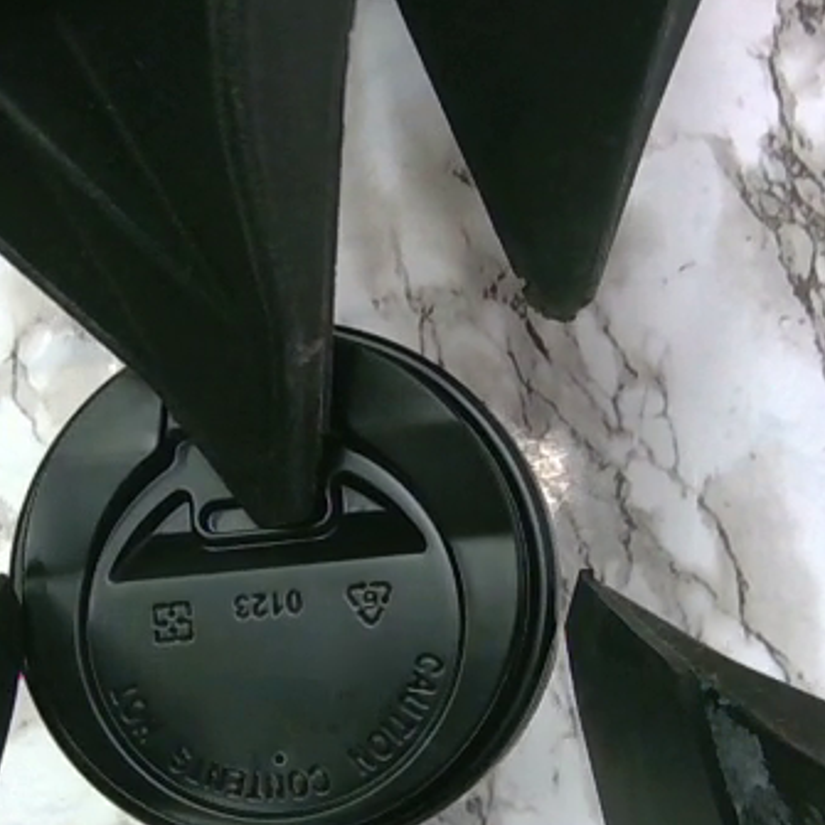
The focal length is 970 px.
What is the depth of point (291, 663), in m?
0.146
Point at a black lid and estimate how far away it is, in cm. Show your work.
Pixel: (291, 690)
Endpoints: (28, 651), (550, 551)
Apparent size = √((550 - 28)² + (651 - 551)²) = 531 px
True size ≈ 8.3 cm
Depth = focal length × true size / apparent size = 970 × 8.3 / 531 = 15.2 cm
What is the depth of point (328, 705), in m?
0.145
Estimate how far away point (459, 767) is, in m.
0.147
